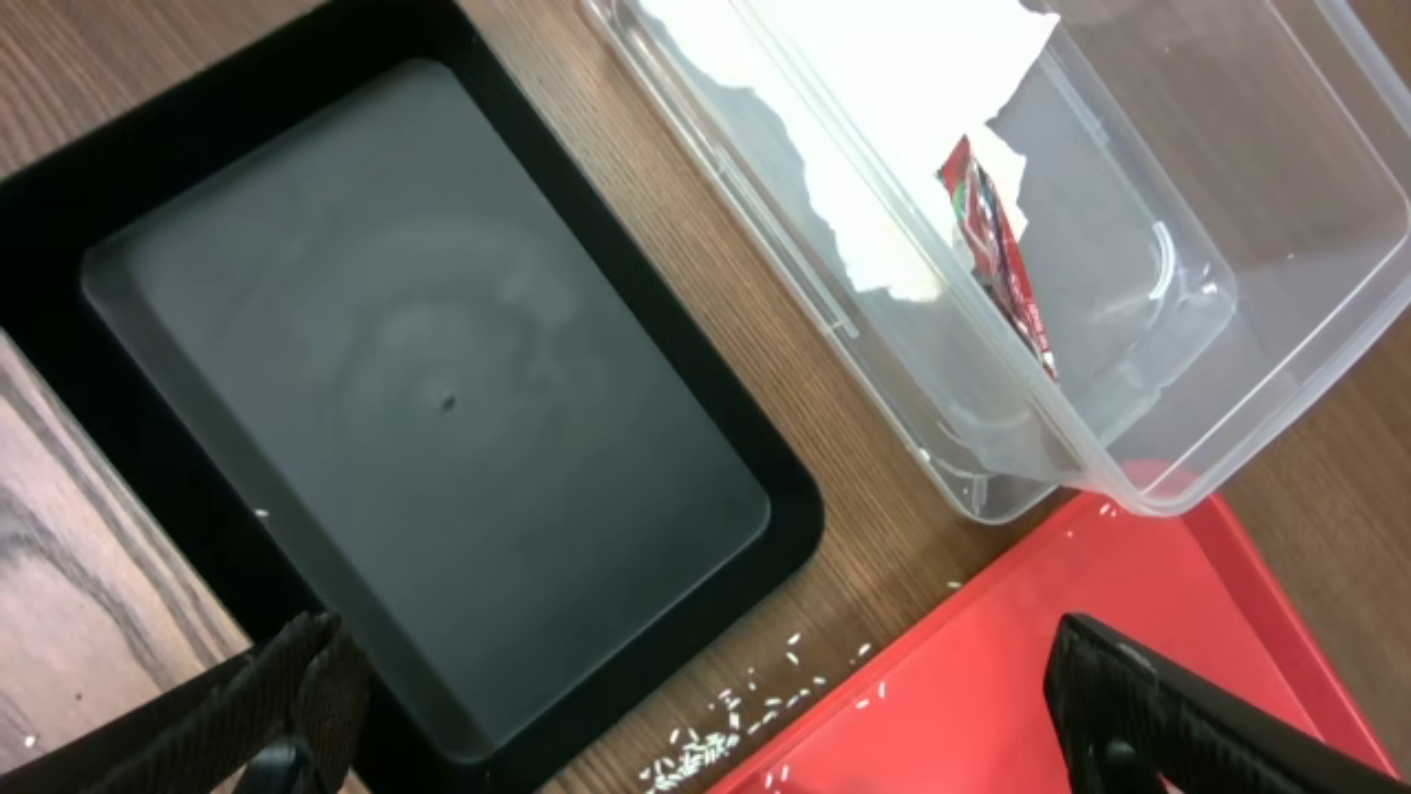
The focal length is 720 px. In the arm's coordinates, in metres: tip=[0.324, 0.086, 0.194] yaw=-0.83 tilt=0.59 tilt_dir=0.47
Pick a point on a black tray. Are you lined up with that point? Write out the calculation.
Black tray: at (345, 318)
Spot straight below the gripper: (614, 532)
Error right in the image ≈ -0.110 m
Error up in the image ≈ 0.084 m
Image right, in the arm's axes = (cos(yaw), sin(yaw)) = (cos(-0.83), sin(-0.83)) = (0.675, -0.738)
Image up, in the arm's axes = (-sin(yaw), cos(yaw)) = (0.738, 0.675)
Move = error right × image right + error up × image up = -0.110 × (0.675, -0.738) + 0.084 × (0.738, 0.675) = (-0.012, 0.138) m
Target = tip + move = (0.324, 0.086) + (-0.012, 0.138) = (0.312, 0.224) m
Length of the move = √((-0.012)² + 0.138²) = 0.139 m
Lined up (within 0.02 m)? 0.139 ≥ 0.02, so no
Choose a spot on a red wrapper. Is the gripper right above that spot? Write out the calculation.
Red wrapper: at (986, 232)
Spot straight below the gripper: (614, 532)
Error right in the image ≈ 0.138 m
Error up in the image ≈ 0.119 m
Image right, in the arm's axes = (cos(yaw), sin(yaw)) = (cos(-0.83), sin(-0.83)) = (0.675, -0.738)
Image up, in the arm's axes = (-sin(yaw), cos(yaw)) = (0.738, 0.675)
Move = error right × image right + error up × image up = 0.138 × (0.675, -0.738) + 0.119 × (0.738, 0.675) = (0.181, -0.022) m
Target = tip + move = (0.324, 0.086) + (0.181, -0.022) = (0.505, 0.064) m
Length of the move = √(0.181² + (-0.022)²) = 0.182 m
Lined up (within 0.02 m)? 0.182 ≥ 0.02, so no
